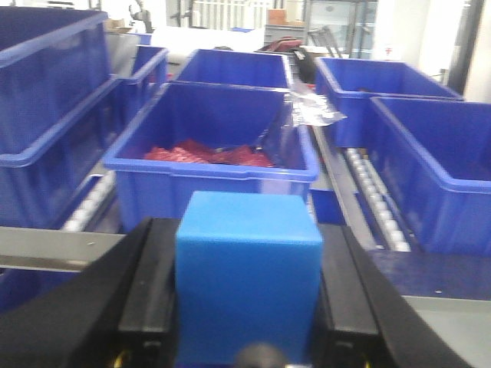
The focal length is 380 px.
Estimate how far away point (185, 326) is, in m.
0.10
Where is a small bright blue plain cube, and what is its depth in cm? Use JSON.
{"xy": [248, 258], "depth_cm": 8.7}
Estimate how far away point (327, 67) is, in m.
1.41
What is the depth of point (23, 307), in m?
0.07
